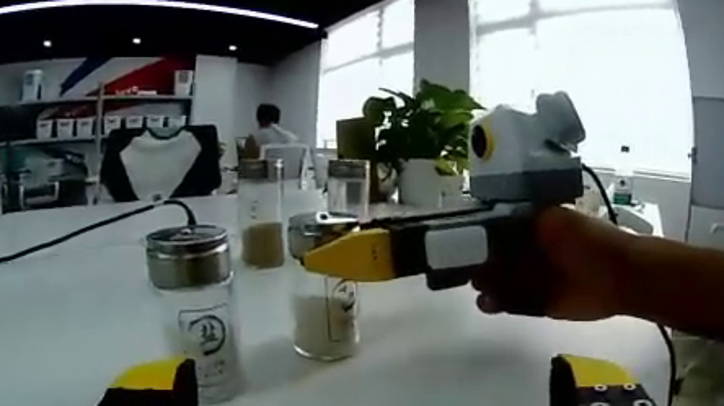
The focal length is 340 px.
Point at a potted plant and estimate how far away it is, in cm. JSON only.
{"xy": [421, 131], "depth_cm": 92.5}
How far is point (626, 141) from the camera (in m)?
1.740
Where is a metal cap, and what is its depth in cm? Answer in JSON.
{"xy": [320, 229], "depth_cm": 19.3}
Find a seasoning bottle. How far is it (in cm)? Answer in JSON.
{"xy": [189, 258], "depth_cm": 13.8}
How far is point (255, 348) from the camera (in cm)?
20.8
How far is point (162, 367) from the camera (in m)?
0.088
